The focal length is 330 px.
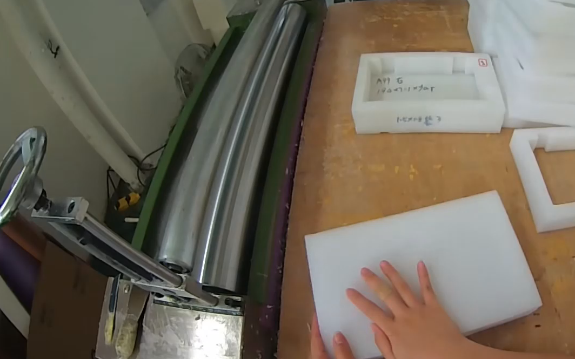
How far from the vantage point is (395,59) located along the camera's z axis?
68.8 centimetres

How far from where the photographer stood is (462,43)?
0.744 meters

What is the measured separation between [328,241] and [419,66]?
1.509ft

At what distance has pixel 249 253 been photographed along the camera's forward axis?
0.518 metres

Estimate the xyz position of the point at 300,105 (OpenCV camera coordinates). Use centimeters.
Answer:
(2.6, -16.5, 73.5)

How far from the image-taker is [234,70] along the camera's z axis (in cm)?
57.9

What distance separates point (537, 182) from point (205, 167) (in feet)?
1.736

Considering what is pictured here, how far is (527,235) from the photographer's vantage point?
43.6 centimetres

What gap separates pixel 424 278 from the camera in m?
0.387

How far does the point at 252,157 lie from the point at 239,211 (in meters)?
0.109

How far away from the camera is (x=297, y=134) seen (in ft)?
2.279

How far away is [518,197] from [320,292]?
0.378 metres

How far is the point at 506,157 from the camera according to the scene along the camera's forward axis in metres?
0.523

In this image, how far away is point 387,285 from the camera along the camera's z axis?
15.50 inches

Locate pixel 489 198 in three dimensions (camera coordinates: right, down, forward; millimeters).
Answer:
(298, 30, 428)

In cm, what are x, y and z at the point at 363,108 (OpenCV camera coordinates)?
(14.4, -13.8, 62.3)
